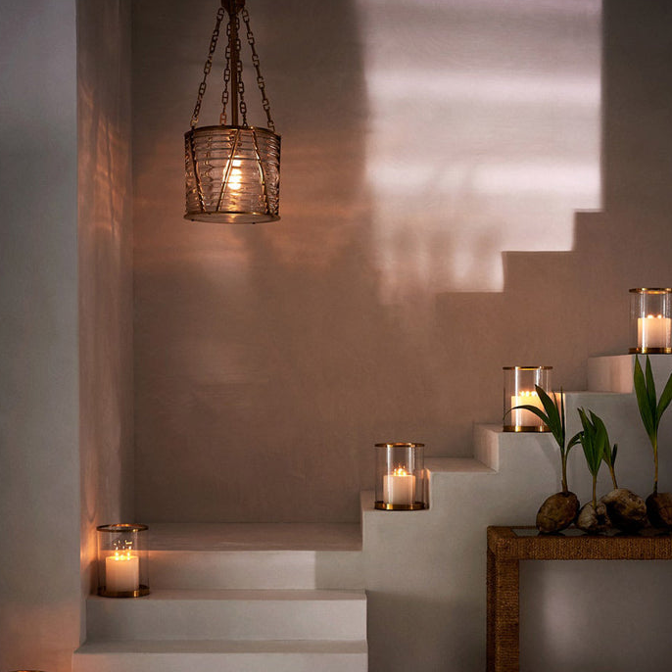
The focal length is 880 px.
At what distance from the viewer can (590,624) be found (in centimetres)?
276

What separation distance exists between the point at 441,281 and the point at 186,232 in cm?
96

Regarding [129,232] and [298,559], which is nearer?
[298,559]

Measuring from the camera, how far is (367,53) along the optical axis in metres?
3.23

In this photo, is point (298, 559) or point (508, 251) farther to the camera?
point (508, 251)

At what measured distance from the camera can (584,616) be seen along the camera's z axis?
2765 mm

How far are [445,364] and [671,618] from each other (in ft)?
3.68

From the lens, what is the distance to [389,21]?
323 cm

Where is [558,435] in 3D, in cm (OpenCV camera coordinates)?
(65, 29, 255)

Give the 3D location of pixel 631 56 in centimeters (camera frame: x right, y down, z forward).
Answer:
(109, -103, 323)

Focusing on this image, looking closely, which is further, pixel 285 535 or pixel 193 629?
pixel 285 535

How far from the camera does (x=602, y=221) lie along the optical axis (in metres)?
3.23

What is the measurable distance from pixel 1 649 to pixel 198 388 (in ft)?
3.71

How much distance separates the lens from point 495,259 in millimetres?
3231

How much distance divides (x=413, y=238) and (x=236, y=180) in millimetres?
965

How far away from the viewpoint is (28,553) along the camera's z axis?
7.83 feet

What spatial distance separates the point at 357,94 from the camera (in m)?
3.23

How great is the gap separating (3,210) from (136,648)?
1.26 metres

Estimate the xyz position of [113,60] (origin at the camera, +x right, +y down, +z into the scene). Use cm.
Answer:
(-74, -91, 290)

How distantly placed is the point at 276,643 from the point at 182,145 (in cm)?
177

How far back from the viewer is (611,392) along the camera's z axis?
2891 millimetres
